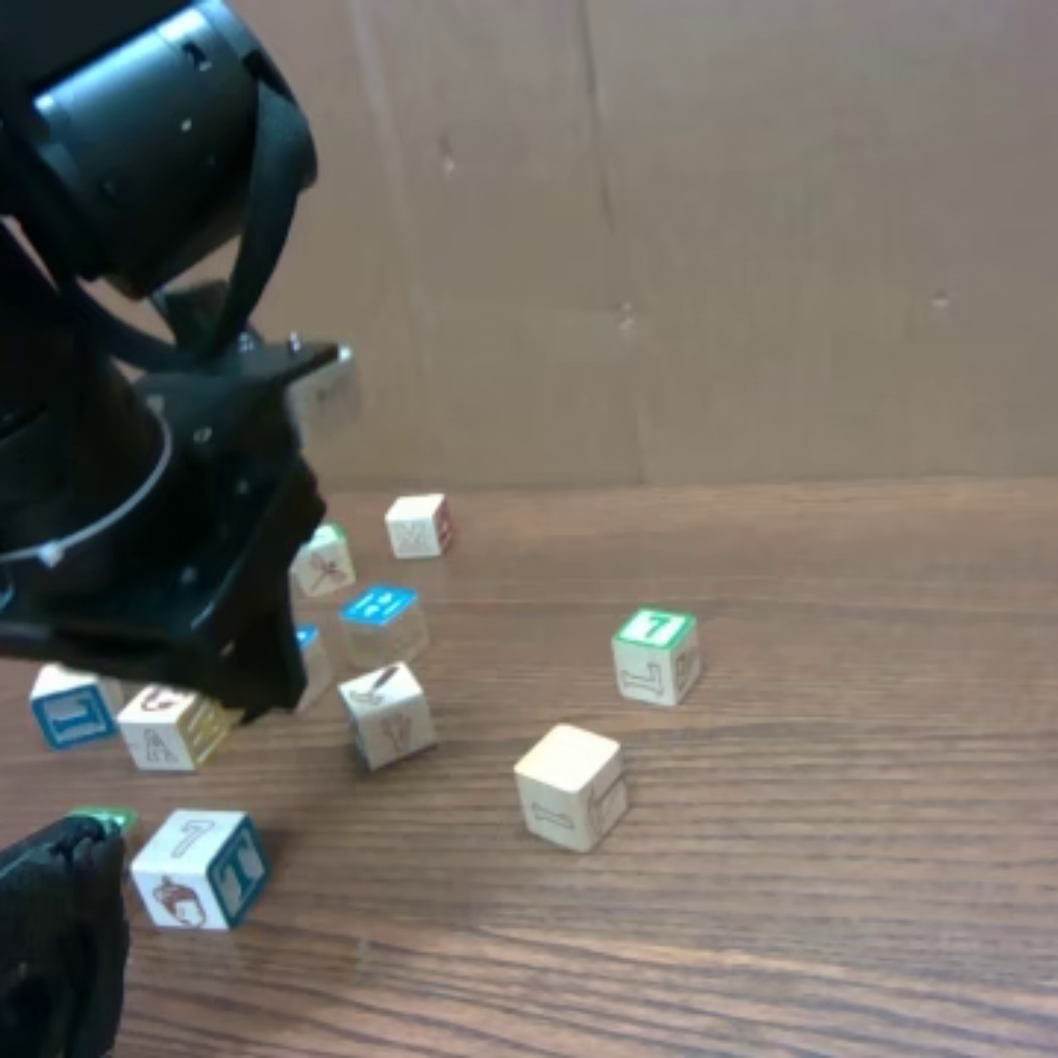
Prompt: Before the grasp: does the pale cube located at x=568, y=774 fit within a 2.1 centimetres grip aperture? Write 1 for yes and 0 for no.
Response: 0

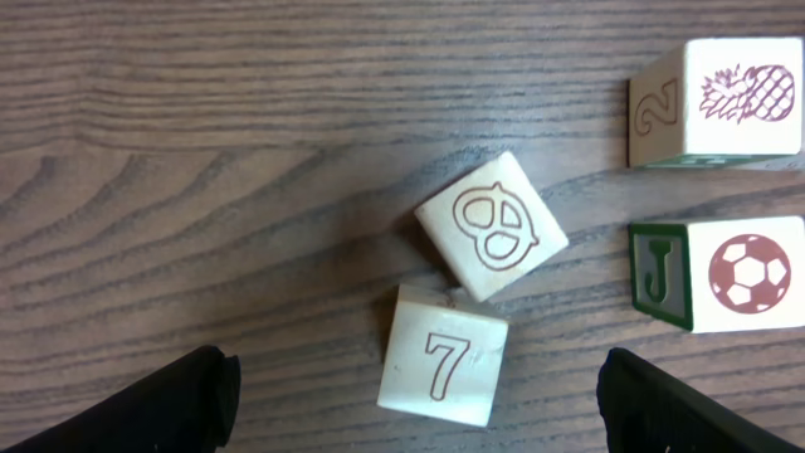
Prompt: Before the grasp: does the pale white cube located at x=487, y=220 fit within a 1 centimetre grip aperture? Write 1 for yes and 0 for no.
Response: 0

